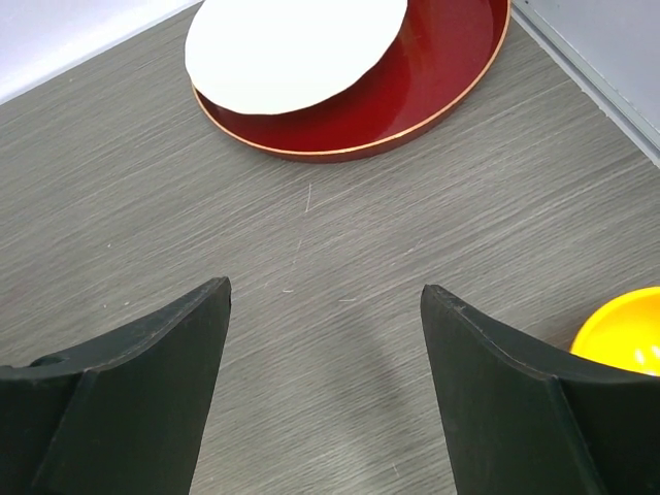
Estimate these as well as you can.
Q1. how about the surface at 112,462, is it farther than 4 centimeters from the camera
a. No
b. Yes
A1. b

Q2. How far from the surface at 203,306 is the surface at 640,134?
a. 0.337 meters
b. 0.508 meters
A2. a

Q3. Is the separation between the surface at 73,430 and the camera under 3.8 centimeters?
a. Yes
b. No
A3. b

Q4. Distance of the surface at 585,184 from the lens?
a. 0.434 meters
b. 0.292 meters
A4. b

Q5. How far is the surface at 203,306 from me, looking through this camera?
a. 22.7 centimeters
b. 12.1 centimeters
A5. b

